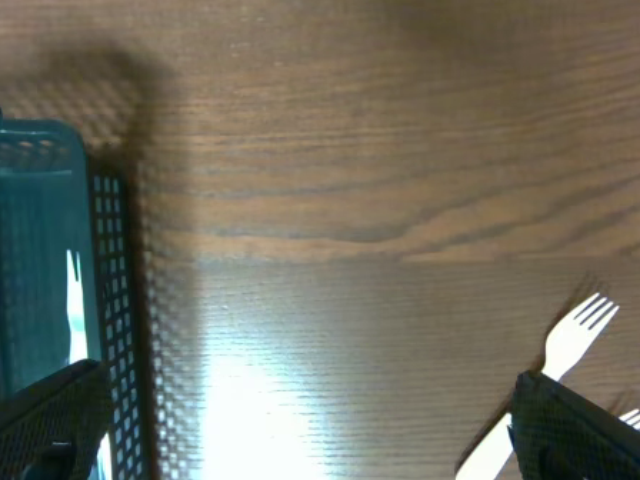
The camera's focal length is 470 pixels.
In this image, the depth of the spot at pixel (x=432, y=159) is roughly 0.309 m.
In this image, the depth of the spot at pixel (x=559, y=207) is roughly 0.311 m.
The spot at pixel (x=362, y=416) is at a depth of 0.321 m.
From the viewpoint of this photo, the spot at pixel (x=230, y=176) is 0.311 m away.
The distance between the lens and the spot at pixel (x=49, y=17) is 0.304 m.
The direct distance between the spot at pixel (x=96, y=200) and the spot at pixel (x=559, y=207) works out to 0.289 m.
